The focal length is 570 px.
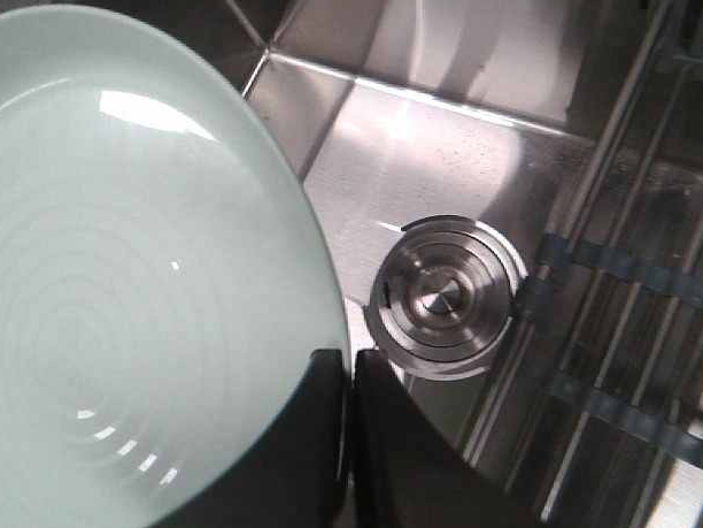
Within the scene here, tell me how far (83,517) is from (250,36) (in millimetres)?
494

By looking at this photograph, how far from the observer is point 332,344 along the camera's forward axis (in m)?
0.14

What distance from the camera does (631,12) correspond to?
0.997 feet

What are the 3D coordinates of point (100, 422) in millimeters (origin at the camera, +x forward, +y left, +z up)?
(164, 71, -45)

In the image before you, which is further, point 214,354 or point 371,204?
point 371,204

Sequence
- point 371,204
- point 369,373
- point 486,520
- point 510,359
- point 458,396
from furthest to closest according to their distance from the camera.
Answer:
point 371,204
point 458,396
point 510,359
point 369,373
point 486,520

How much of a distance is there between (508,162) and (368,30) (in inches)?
6.15

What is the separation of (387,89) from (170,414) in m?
0.42

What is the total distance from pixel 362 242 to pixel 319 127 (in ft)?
0.43

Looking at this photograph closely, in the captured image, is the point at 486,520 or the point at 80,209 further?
the point at 80,209

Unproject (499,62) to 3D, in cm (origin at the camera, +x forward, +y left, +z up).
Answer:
(40.9, -10.6, 14.5)

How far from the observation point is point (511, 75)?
413 millimetres

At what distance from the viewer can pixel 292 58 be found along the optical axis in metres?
0.57

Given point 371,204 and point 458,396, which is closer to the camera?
point 458,396

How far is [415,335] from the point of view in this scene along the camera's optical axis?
1.476 ft

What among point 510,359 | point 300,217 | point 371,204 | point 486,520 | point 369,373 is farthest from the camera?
point 371,204

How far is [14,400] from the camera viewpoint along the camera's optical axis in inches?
6.65

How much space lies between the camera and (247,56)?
570mm

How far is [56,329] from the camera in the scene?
16.8cm

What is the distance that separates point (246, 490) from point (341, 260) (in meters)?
0.43

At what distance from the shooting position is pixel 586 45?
13.63 inches

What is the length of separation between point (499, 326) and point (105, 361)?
0.32m

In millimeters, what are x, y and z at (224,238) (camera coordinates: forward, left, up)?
(155, 35, 7)
